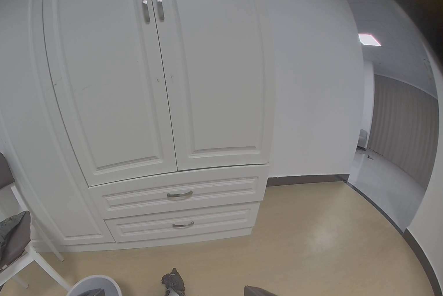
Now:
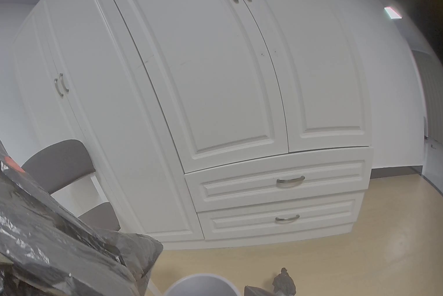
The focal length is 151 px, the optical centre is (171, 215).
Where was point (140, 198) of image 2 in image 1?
[55, 206]
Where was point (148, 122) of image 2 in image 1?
[56, 140]
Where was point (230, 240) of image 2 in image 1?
[138, 242]
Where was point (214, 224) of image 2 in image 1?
[120, 229]
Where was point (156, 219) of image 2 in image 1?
[71, 225]
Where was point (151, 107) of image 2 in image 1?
[57, 127]
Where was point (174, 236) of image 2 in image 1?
[90, 240]
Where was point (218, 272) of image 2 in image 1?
[127, 271]
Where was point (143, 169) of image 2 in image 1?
[54, 182]
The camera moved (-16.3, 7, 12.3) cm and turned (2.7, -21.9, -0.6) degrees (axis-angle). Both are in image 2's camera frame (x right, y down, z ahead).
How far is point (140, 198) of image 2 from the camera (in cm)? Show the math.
Same point in image 1: (55, 206)
Lens distortion: too large to triangulate
Depth by eye ≈ 73.7 cm
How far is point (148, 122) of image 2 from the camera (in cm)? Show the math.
Same point in image 1: (56, 140)
Lens distortion: too large to triangulate
Depth by eye ≈ 50.8 cm
